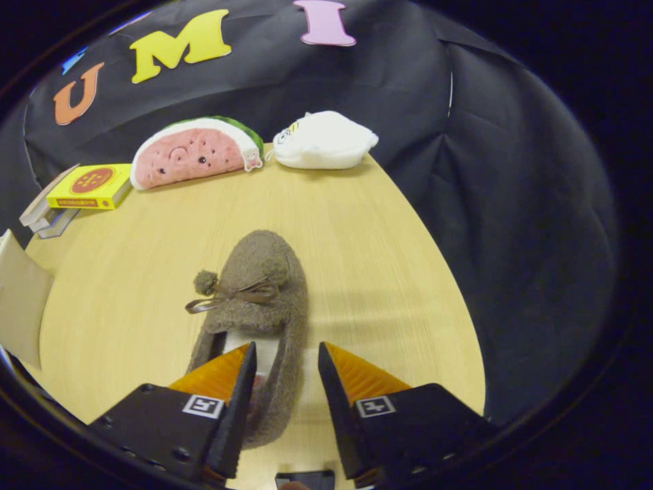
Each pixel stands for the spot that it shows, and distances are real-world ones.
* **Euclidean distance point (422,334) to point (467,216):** 59.8 cm
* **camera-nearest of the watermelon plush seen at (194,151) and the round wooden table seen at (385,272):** the round wooden table
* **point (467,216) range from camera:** 62.0 cm
